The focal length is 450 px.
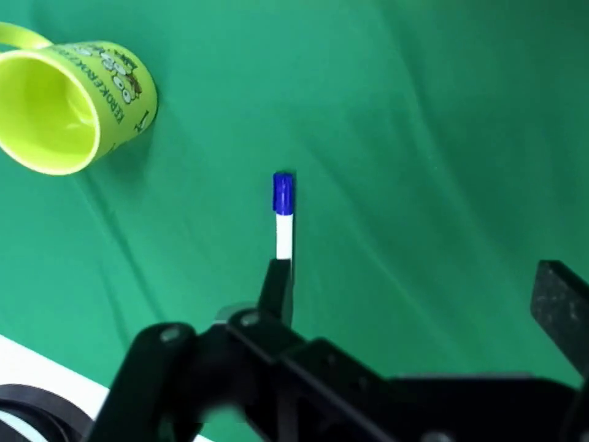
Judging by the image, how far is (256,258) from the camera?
0.463 metres

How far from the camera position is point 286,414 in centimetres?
9.8

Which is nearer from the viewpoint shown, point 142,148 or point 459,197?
point 459,197

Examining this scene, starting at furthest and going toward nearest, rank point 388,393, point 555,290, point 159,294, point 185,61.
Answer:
point 159,294, point 185,61, point 555,290, point 388,393

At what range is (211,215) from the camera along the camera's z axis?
0.450 m

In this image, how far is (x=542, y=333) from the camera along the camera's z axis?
0.448 m

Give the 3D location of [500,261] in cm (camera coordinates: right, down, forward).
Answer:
(20.0, 3.9, 42.2)

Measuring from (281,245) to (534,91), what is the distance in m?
0.260

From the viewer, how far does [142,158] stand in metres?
0.434

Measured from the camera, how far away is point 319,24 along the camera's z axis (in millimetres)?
359

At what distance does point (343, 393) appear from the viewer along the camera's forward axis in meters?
0.082

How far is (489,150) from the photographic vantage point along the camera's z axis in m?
0.378

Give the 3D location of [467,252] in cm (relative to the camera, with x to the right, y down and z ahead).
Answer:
(16.7, 3.1, 42.3)

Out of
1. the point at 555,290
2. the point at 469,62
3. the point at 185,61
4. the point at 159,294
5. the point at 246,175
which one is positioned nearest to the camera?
the point at 555,290

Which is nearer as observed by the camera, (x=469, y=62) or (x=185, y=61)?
(x=469, y=62)

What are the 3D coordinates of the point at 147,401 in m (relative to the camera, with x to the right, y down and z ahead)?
(-0.028, 0.035, 0.089)

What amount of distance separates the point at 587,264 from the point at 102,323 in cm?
51.8

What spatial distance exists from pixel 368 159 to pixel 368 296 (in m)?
0.148

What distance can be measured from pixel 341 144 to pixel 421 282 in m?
0.163

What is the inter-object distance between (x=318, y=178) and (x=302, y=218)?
4.5cm

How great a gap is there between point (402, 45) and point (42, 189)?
0.368 metres

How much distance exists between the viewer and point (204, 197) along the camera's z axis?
442 mm

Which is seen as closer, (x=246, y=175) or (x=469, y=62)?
(x=469, y=62)
